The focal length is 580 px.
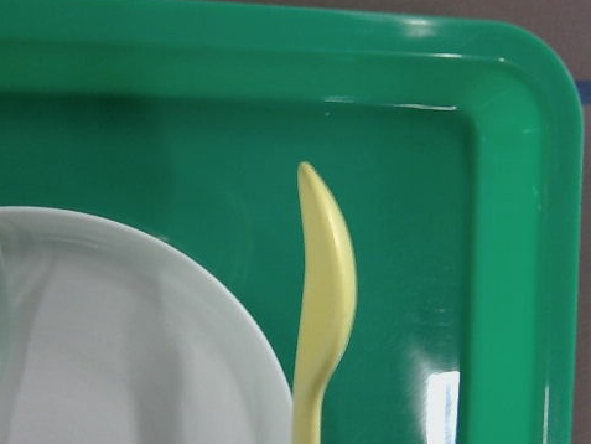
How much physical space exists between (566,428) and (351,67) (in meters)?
0.16

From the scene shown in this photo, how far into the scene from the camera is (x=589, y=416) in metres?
0.25

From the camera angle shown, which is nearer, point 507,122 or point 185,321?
point 185,321

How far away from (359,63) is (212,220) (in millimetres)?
76

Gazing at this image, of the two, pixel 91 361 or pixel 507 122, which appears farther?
pixel 507 122

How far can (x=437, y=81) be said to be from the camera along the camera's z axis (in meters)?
0.22

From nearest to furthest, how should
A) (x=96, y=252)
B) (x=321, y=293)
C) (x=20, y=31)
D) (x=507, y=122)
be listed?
1. (x=321, y=293)
2. (x=20, y=31)
3. (x=96, y=252)
4. (x=507, y=122)

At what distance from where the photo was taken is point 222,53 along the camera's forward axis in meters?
0.18

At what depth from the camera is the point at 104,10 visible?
0.17m

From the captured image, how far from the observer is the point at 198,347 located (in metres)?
0.21

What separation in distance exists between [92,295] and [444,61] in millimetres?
147

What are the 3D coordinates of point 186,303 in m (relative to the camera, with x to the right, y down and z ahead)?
(-0.039, 0.029, 0.203)

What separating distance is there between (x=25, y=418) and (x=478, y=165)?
19.4 cm

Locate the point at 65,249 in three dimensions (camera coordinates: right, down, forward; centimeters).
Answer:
(-8.0, 1.0, 19.6)

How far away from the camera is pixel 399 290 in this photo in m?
0.23

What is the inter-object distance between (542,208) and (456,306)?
0.05 m

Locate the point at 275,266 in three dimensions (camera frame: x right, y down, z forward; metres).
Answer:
(-0.008, 0.017, 0.218)

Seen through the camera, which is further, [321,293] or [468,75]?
[468,75]

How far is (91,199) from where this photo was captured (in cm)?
20.2

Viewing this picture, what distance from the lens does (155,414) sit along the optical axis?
0.678ft

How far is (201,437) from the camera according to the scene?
210mm

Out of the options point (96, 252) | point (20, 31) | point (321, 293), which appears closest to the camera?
point (321, 293)

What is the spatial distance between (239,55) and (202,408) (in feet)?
0.41
